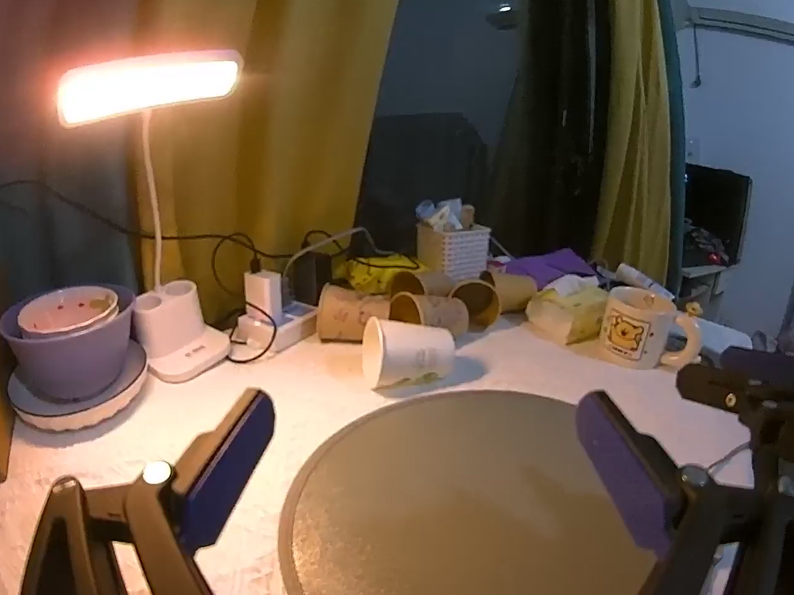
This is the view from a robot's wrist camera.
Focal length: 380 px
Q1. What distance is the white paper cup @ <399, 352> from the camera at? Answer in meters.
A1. 0.357 meters.

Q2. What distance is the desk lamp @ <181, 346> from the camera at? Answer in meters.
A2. 0.373 meters.

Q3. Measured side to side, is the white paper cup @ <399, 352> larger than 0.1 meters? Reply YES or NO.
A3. NO.

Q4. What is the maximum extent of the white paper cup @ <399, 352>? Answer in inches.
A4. 3.8 inches.

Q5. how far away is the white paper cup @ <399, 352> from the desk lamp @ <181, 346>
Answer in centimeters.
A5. 25.6 centimeters.

